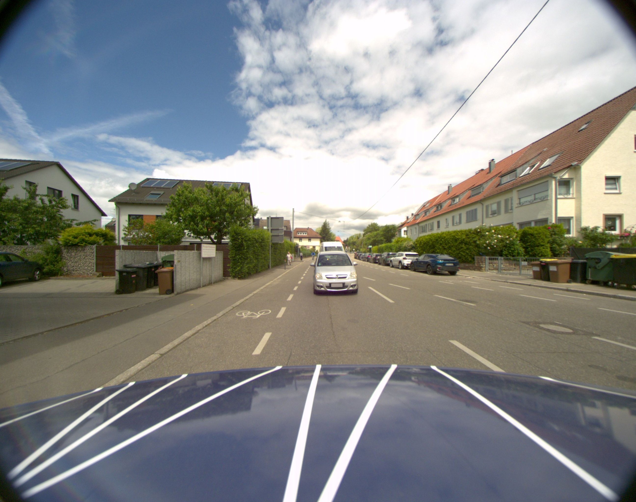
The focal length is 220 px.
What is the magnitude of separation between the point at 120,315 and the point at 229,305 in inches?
106

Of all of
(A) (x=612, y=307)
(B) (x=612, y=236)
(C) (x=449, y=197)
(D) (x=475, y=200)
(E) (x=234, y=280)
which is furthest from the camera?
(C) (x=449, y=197)

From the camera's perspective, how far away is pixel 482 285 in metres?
11.2

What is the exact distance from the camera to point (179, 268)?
27.6 ft

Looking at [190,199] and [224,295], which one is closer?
[224,295]

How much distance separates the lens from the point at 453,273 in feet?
51.1

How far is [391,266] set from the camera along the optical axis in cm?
2325

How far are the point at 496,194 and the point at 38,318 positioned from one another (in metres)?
33.2

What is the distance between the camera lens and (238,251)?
12.3m

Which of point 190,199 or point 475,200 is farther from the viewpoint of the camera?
point 475,200

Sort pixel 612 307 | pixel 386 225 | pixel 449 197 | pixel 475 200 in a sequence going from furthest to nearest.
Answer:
pixel 386 225, pixel 449 197, pixel 475 200, pixel 612 307

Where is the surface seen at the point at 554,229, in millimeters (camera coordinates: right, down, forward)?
(16806, -1716, 15952)

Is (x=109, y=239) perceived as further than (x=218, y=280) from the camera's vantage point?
Yes

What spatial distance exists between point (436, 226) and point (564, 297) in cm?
3355

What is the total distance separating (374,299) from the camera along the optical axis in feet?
25.3

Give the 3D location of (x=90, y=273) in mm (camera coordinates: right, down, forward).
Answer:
(-13127, 1159, 12796)

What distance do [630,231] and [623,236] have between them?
0.88 m

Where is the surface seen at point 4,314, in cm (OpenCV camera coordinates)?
(-861, 165, 611)

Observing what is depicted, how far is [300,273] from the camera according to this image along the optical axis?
58.7 ft

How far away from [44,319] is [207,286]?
510cm

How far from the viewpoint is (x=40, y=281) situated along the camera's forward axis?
1187cm

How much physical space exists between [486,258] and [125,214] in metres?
32.6

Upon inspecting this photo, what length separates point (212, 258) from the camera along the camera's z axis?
10.5 meters
